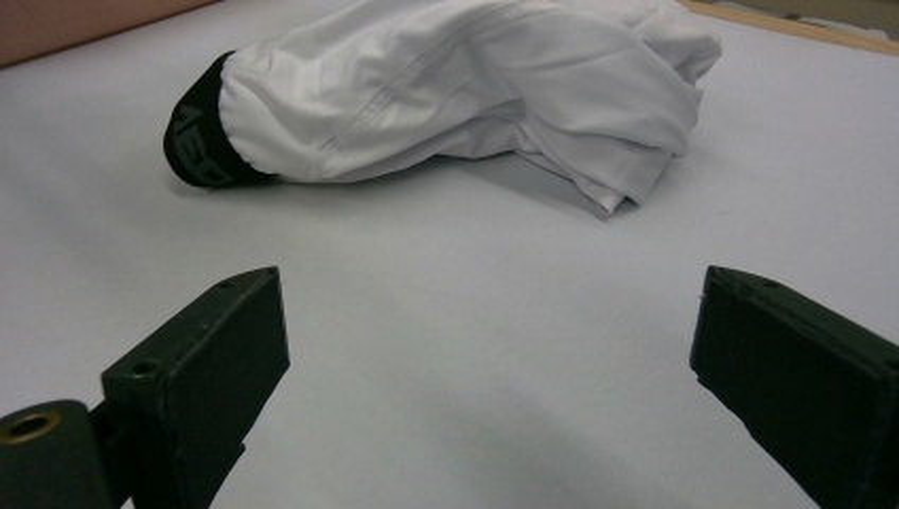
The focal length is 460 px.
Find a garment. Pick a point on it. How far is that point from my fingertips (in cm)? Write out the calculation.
Where the fingertips would meet: pixel (485, 281), depth ≈ 11.2 cm
Garment: pixel (554, 79), depth ≈ 17.7 cm
Forward = object depth - fingertip depth = 17.7 - 11.2 = 6.5 cm
Right of the fingertips ≈ 3.2 cm
Down from the fingertips ≈ -7.4 cm
Total distance = √(forward² + right² + down²) = √(6.5² + 3.2² + (-7.4)²) = 10.4 cm
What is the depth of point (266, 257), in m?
0.184
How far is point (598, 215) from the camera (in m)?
0.199
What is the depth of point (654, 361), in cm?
14.9
